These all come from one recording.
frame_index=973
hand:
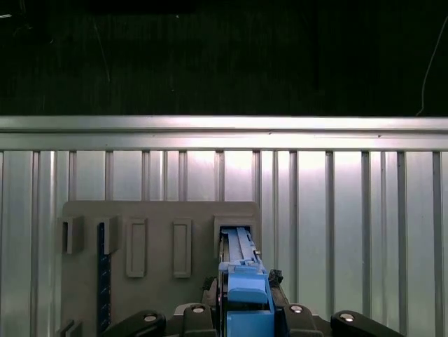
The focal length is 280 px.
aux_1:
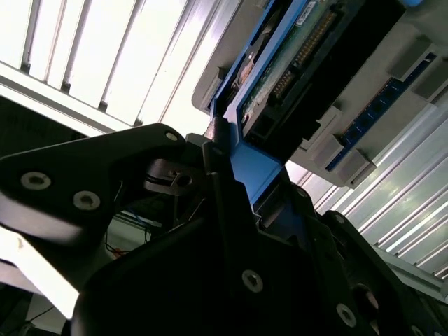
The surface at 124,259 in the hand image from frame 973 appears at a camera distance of 28.4 cm.
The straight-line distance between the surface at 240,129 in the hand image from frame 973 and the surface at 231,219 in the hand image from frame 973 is 9.7 cm.
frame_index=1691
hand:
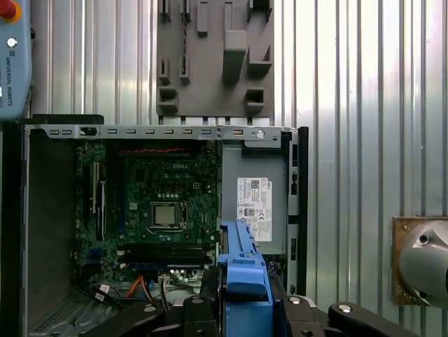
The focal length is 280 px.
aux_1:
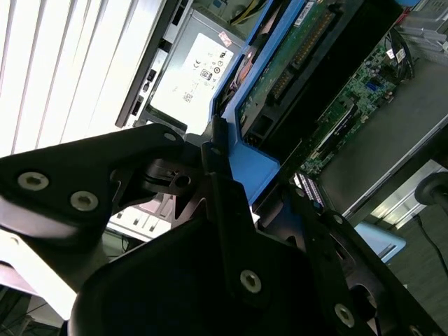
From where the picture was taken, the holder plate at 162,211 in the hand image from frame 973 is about 28.7 cm away.
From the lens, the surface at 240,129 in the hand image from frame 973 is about 30.0 cm away.
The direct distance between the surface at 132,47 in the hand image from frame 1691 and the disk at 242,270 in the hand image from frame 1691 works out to 48.1 cm.
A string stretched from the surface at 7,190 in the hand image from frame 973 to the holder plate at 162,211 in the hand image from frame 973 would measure 16.9 cm.
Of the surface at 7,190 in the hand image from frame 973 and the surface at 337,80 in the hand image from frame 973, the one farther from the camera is the surface at 337,80 in the hand image from frame 973.
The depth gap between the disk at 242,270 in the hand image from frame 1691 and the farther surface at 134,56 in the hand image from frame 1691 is 36.0 cm.
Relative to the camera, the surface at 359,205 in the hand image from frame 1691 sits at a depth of 50.0 cm.
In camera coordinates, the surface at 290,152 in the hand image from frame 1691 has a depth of 33.0 cm.
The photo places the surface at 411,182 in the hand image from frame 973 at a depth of 30.1 cm.
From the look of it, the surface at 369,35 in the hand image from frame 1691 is 50.1 cm from the camera.
